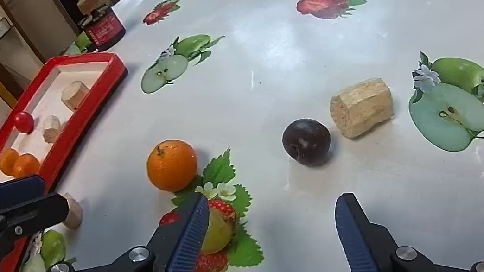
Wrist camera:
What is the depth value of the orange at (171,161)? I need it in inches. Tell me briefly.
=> Roughly 6.7 inches.
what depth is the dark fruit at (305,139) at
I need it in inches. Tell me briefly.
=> Depth: 6.3 inches.
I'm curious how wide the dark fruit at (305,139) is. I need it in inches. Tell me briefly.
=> That'd be about 1.1 inches.
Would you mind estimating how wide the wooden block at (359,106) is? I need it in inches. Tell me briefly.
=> 1.1 inches
